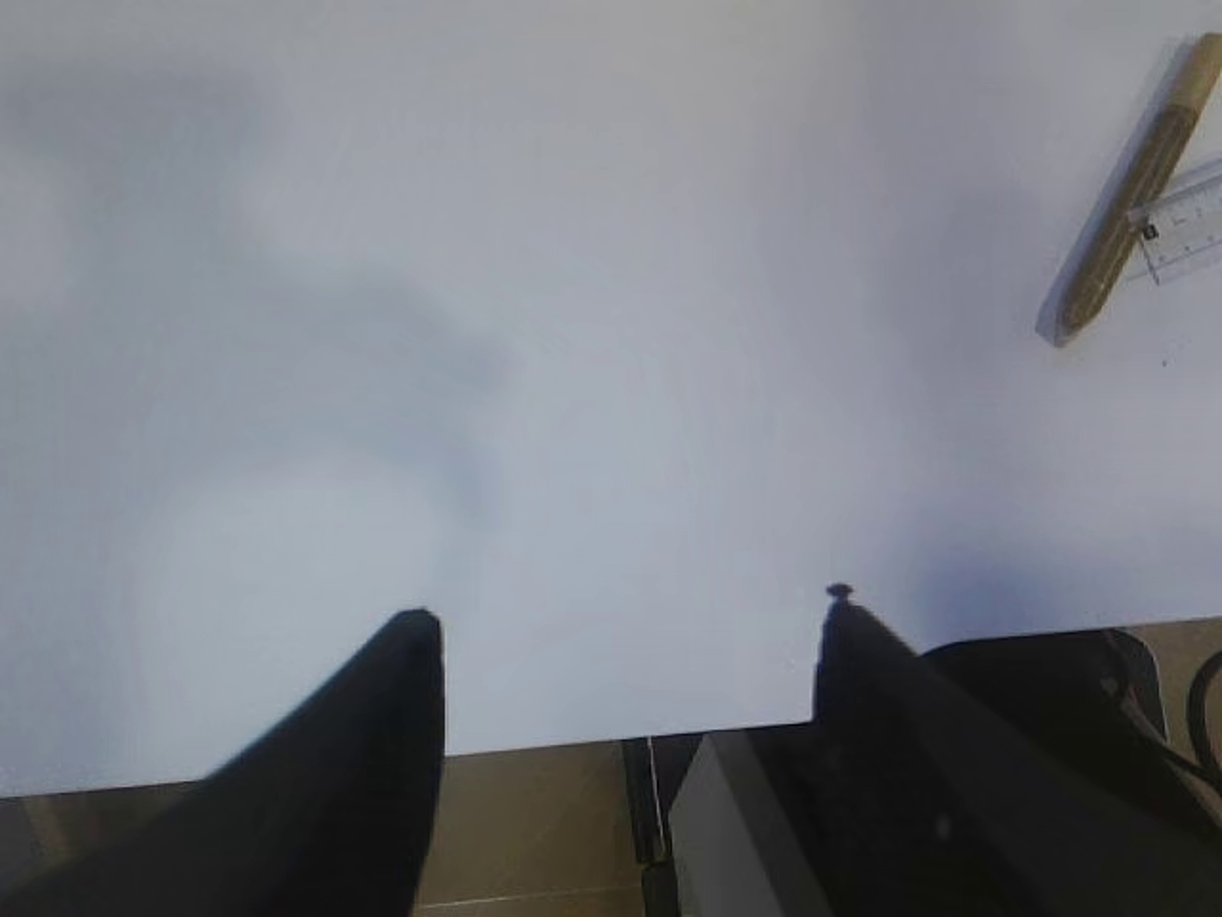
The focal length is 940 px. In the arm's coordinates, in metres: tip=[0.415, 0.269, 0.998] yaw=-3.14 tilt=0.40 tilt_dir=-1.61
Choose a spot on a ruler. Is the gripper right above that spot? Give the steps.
Ruler: pixel (1177, 228)
Where the gripper would land: (605, 532)
Gap right in the image: about 0.215 m
Gap up in the image: about 0.118 m
Image right, in the arm's axes = (cos(yaw), sin(yaw)) = (cos(-3.14), sin(-3.14)) = (-1.000, -0.002)
Image up, in the arm's axes = (-sin(yaw), cos(yaw)) = (0.002, -1.000)
Move = gap right * image right + gap up * image up = 0.215 * (-1.000, -0.002) + 0.118 * (0.002, -1.000) = (-0.215, -0.118) m
New position = tip + move = (0.415, 0.269) + (-0.215, -0.118) = (0.200, 0.151) m
Distance to move = sqrt((-0.215)^2 + (-0.118)^2) = 0.245 m
Lined up (within 0.02 m)? 0.245 >= 0.02, so no
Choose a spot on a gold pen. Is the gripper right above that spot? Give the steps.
Gold pen: pixel (1173, 125)
Where the gripper would land: (605, 532)
Gap right in the image: about 0.207 m
Gap up in the image: about 0.154 m
Image right, in the arm's axes = (cos(yaw), sin(yaw)) = (cos(-3.14), sin(-3.14)) = (-1.000, -0.002)
Image up, in the arm's axes = (-sin(yaw), cos(yaw)) = (0.002, -1.000)
Move = gap right * image right + gap up * image up = 0.207 * (-1.000, -0.002) + 0.154 * (0.002, -1.000) = (-0.207, -0.154) m
New position = tip + move = (0.415, 0.269) + (-0.207, -0.154) = (0.208, 0.115) m
Distance to move = sqrt((-0.207)^2 + (-0.154)^2) = 0.258 m
Lined up (within 0.02 m)? 0.258 >= 0.02, so no
